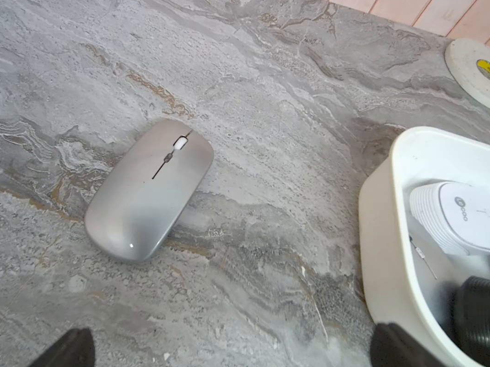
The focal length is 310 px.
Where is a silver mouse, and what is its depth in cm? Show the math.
Location: (144, 194)
Edge pixels: (106, 251), (188, 127)
Apparent span = sqrt((188 - 106)^2 + (251 - 127)^2) = 149 px
Actual span ≈ 10.4 cm
Distance = focal length * actual span / apparent span = 310 * 10.4 / 149 = 21.6 cm
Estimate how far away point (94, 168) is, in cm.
23.3
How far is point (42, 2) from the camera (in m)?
0.300
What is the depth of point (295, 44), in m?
0.362
